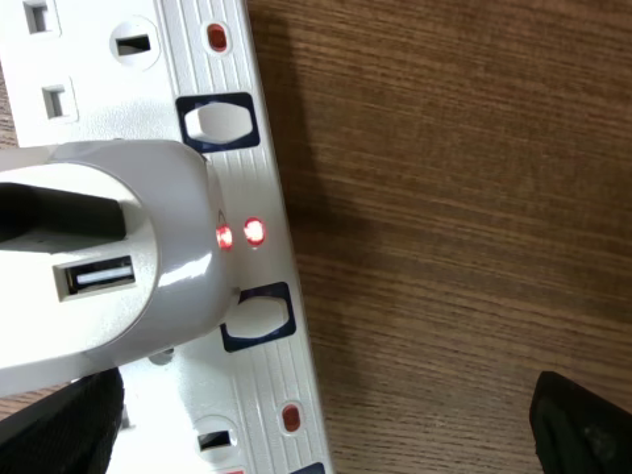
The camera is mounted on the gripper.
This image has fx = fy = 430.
Distance from the claw tips to the red light at [254, 228] is estimated at forty-seven millimetres.
Distance from the claw tips to the white adapter at [32, 320] is estimated at sixty millimetres.
